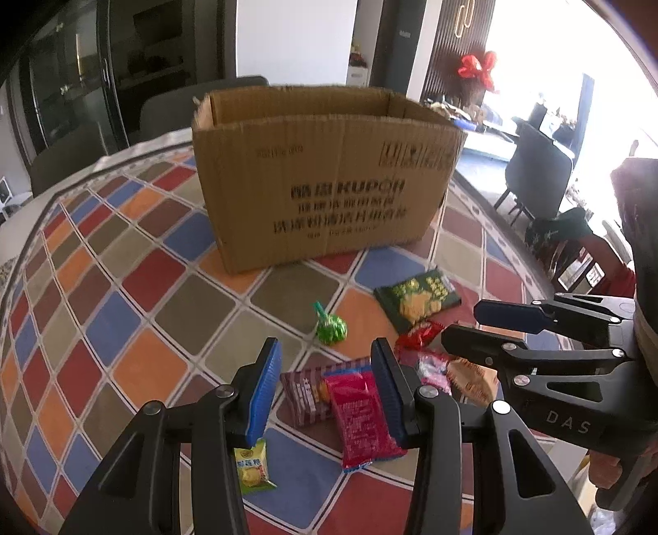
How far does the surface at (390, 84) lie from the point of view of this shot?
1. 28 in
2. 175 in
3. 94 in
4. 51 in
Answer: 3.
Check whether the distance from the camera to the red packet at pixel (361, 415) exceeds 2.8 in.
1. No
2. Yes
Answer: 2.
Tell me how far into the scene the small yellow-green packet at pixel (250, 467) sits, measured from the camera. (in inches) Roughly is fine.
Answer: 5 in.
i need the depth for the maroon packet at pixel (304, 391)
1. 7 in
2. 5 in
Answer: 1.
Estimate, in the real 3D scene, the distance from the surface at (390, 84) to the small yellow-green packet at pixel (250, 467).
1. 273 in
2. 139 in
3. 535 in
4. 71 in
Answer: 2.
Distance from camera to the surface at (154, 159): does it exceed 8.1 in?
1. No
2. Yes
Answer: 2.
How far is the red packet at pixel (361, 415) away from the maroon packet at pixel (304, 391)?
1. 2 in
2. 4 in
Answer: 1.
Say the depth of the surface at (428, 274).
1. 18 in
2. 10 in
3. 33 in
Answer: 2.
